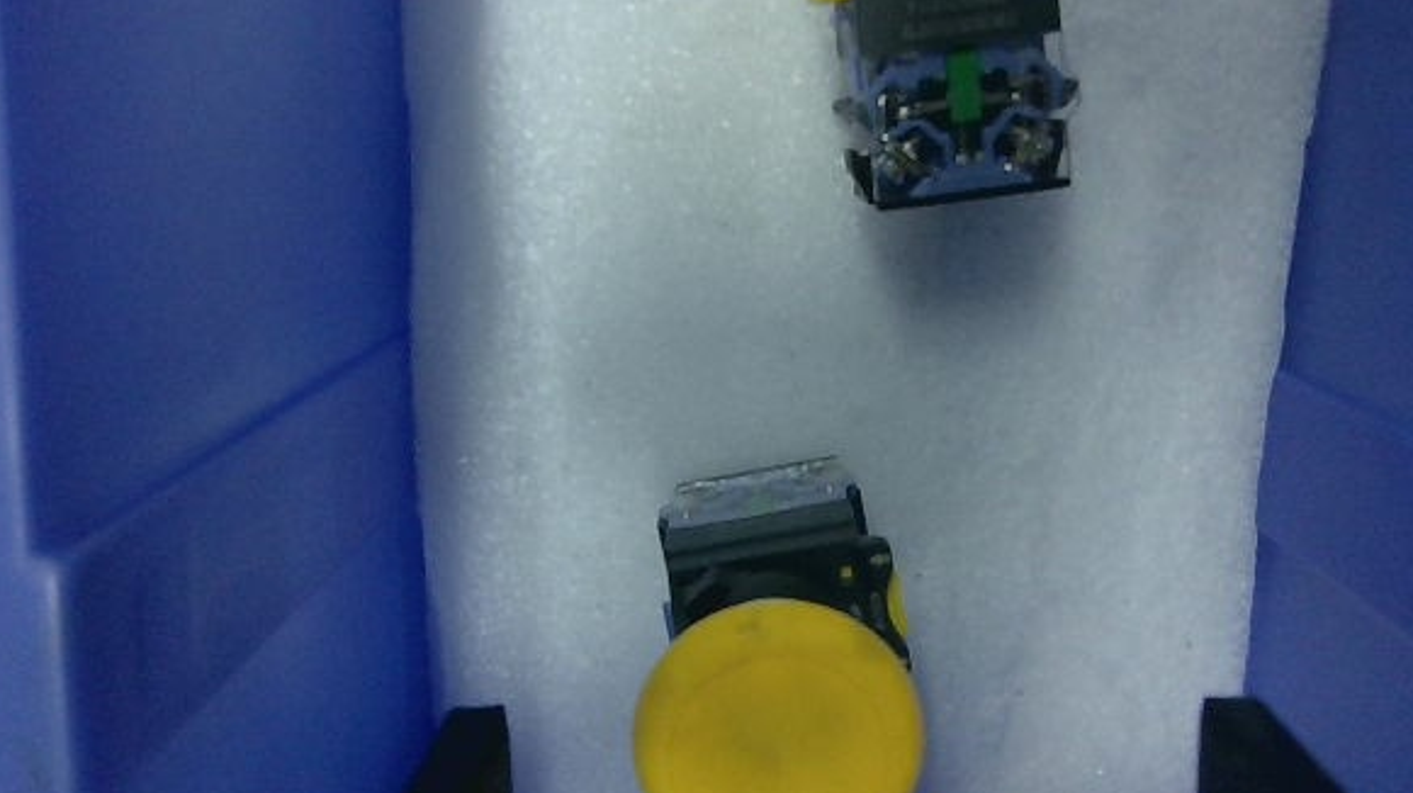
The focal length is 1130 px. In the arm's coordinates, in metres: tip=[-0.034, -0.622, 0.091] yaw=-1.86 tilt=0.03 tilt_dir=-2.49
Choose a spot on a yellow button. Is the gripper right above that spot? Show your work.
Yellow button: pixel (777, 752)
Going straight down, the gripper lands at: (845, 732)
Error right in the image ≈ -0.010 m
Error up in the image ≈ 0.004 m
Image right, in the arm's axes = (cos(yaw), sin(yaw)) = (cos(-1.86), sin(-1.86)) = (-0.285, -0.958)
Image up, in the arm's axes = (-sin(yaw), cos(yaw)) = (0.958, -0.285)
Move = error right × image right + error up × image up = -0.010 × (-0.285, -0.958) + 0.004 × (0.958, -0.285) = (0.007, 0.008) m
New position = tip + move = (-0.034, -0.622) + (0.007, 0.008) = (-0.027, -0.614) m
Length of the move = √(0.007² + 0.008²) = 0.011 m
Lined up (within 0.02 m)? 0.011 < 0.02, so yes
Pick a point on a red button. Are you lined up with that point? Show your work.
Red button: pixel (947, 57)
Going straight down, the gripper lands at: (845, 732)
Error right in the image ≈ 0.020 m
Error up in the image ≈ 0.097 m
Image right, in the arm's axes = (cos(yaw), sin(yaw)) = (cos(-1.86), sin(-1.86)) = (-0.285, -0.958)
Image up, in the arm's axes = (-sin(yaw), cos(yaw)) = (0.958, -0.285)
Move = error right × image right + error up × image up = 0.020 × (-0.285, -0.958) + 0.097 × (0.958, -0.285) = (0.087, -0.047) m
New position = tip + move = (-0.034, -0.622) + (0.087, -0.047) = (0.053, -0.669) m
Length of the move = √(0.087² + (-0.047)²) = 0.099 m
Lined up (within 0.02 m)? 0.099 ≥ 0.02, so no
